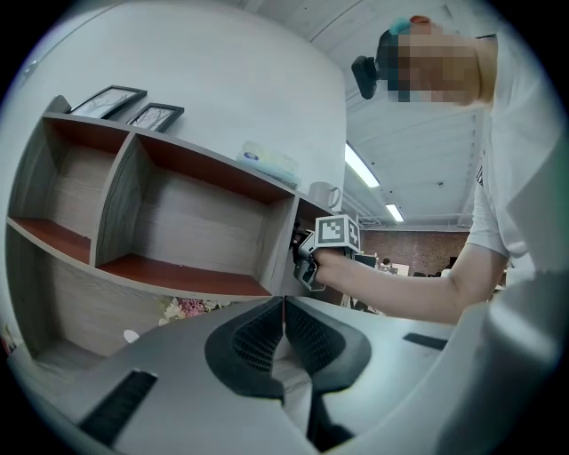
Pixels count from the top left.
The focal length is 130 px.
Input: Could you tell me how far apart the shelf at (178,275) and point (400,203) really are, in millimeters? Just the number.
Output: 4163
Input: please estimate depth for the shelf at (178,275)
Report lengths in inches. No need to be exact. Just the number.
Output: 8
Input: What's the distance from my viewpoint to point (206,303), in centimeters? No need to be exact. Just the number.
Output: 22
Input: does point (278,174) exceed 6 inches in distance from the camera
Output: yes
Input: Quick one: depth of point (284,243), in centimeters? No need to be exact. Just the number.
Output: 26
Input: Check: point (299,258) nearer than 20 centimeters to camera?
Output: no
